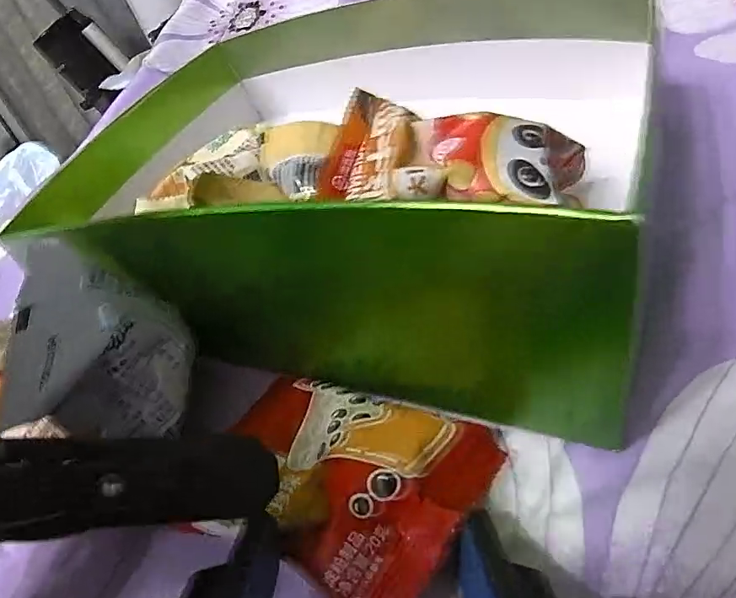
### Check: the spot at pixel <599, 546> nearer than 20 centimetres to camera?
Yes

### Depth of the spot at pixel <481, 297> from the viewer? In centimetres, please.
9.8 centimetres

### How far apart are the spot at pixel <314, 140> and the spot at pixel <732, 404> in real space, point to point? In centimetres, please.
15.7 centimetres

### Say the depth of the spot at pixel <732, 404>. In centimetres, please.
11.0 centimetres

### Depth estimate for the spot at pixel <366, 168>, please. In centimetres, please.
15.9 centimetres

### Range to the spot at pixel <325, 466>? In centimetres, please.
12.7 centimetres

